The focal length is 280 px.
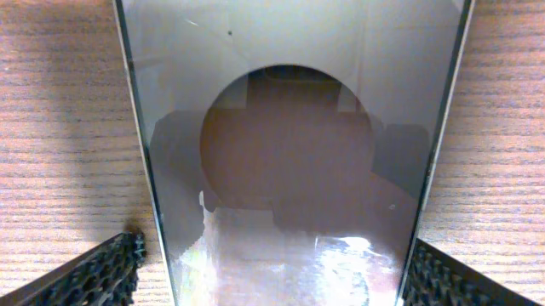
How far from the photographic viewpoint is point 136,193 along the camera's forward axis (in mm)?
90

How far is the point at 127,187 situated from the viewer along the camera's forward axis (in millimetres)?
89

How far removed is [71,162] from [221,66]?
0.193 feet

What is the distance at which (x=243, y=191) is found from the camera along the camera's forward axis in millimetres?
84

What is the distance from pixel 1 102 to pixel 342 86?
9.7cm

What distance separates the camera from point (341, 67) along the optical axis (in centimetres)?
6.9

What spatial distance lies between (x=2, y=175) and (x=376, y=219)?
12.1 centimetres

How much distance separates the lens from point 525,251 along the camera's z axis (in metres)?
0.096

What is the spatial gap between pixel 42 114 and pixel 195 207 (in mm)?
53

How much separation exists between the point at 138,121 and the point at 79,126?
0.065 ft

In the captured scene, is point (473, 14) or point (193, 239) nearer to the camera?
point (473, 14)

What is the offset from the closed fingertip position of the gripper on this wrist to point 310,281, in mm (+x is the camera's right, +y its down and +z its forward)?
(14, 11, 2)

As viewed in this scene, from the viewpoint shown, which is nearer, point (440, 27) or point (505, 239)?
point (440, 27)

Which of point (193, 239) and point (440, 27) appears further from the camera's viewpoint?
point (193, 239)

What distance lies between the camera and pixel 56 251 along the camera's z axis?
100mm

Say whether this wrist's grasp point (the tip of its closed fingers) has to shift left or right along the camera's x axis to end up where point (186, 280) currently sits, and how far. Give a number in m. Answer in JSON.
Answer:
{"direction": "left", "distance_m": 0.031}

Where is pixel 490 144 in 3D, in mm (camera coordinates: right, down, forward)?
(64, -3, 81)

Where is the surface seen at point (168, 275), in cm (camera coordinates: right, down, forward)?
(-3.9, 4.5, 10.0)

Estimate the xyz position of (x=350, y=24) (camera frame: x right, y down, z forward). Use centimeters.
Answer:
(1.8, -3.1, 6.5)

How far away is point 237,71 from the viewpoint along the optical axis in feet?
0.229

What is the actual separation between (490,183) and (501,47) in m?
0.041

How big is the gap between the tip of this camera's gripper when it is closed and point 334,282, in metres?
0.025

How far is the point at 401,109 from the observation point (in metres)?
0.074

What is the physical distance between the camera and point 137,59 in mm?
69
